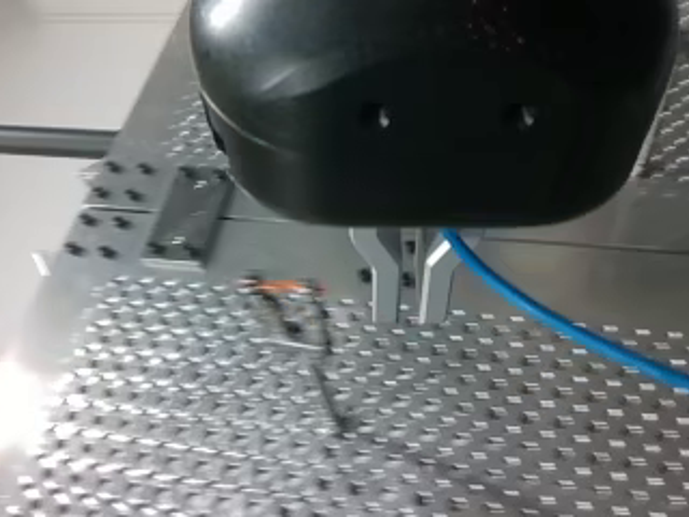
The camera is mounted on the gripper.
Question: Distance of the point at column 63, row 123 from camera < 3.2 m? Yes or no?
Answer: Yes

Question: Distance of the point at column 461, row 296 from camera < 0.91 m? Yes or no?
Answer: Yes

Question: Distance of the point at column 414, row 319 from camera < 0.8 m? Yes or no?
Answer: Yes

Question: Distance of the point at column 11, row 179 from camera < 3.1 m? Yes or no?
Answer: Yes

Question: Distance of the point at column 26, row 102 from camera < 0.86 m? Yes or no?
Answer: No

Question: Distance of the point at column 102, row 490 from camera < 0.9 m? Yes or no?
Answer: Yes

